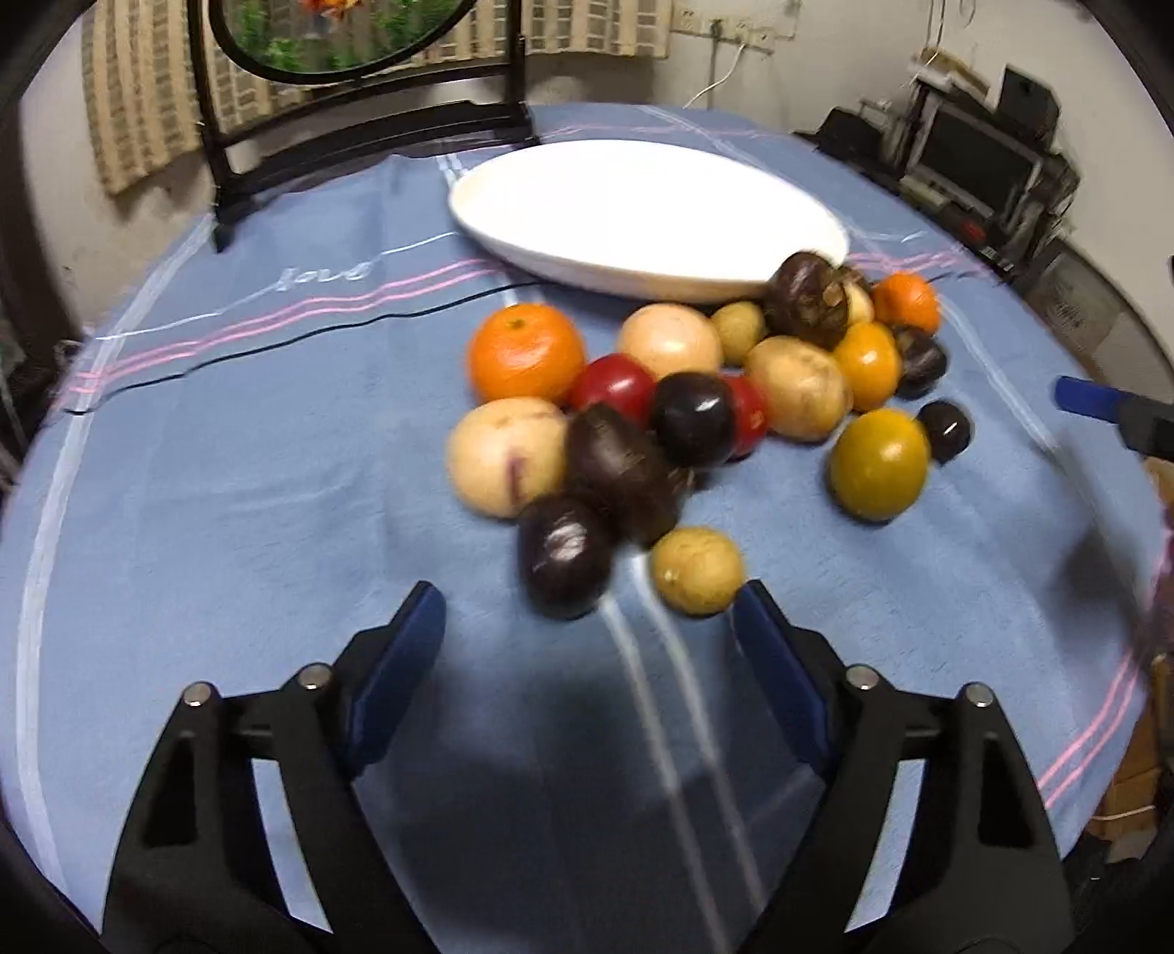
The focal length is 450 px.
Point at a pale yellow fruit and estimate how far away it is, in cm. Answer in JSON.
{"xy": [507, 459], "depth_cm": 12.7}
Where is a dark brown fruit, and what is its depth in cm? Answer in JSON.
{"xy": [805, 303], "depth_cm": 15.8}
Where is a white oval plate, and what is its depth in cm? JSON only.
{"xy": [617, 216], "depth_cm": 27.2}
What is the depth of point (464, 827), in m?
0.083
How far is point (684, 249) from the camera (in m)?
0.247
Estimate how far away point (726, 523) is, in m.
0.143
